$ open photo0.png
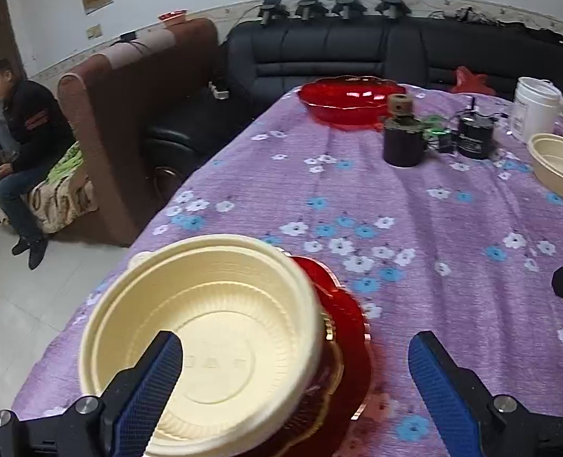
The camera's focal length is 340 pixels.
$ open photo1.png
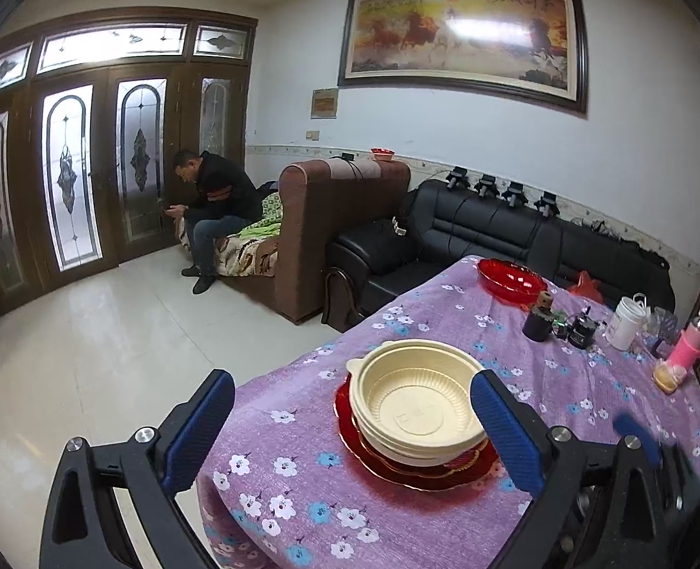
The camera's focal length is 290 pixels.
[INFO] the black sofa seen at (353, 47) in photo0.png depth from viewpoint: 132.4 centimeters
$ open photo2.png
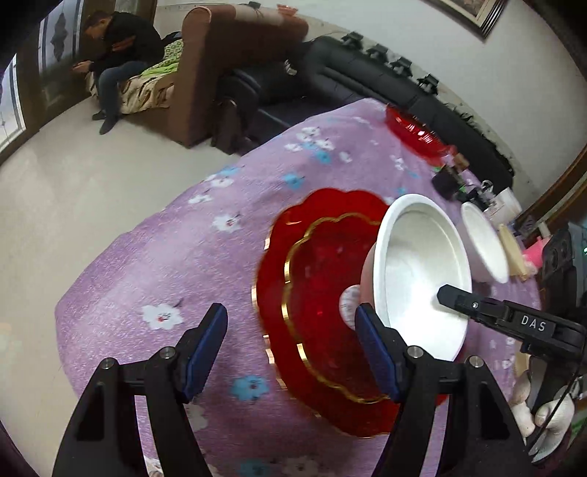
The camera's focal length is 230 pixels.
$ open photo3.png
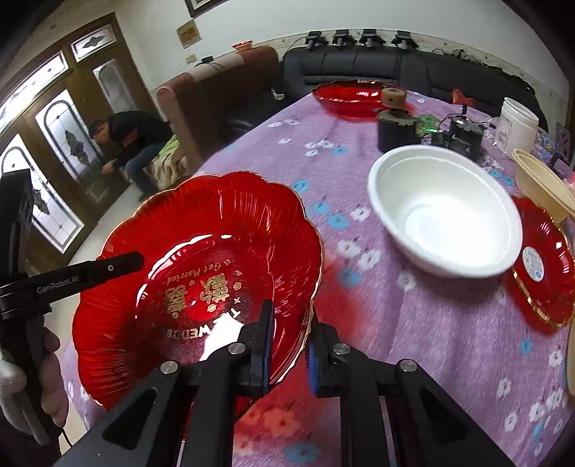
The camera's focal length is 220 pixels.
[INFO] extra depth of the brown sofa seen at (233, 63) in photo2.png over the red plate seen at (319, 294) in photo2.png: 75.0 centimeters
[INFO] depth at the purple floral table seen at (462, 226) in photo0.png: 32.9 centimeters
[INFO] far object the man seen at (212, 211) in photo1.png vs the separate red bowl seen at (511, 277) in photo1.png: the man
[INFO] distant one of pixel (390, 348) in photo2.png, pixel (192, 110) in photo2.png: pixel (192, 110) in photo2.png
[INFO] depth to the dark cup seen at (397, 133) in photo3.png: 23.4 centimeters
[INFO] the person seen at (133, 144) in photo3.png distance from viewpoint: 136.6 centimeters
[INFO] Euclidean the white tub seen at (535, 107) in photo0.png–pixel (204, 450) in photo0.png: 61.5 centimeters
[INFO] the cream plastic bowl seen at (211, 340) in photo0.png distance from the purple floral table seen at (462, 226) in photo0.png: 28.2 centimeters
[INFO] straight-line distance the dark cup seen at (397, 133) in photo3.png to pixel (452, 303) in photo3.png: 21.8 centimeters
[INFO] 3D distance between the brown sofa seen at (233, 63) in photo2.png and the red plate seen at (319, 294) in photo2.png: 135.2 centimeters
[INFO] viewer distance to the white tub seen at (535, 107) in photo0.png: 40.9 centimeters
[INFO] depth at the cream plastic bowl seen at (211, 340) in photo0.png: 21.0 centimeters
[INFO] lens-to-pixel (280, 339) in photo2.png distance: 11.7 centimeters
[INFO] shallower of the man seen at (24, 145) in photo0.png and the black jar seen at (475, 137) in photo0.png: the black jar
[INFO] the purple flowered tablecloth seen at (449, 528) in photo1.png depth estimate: 19.8 centimeters
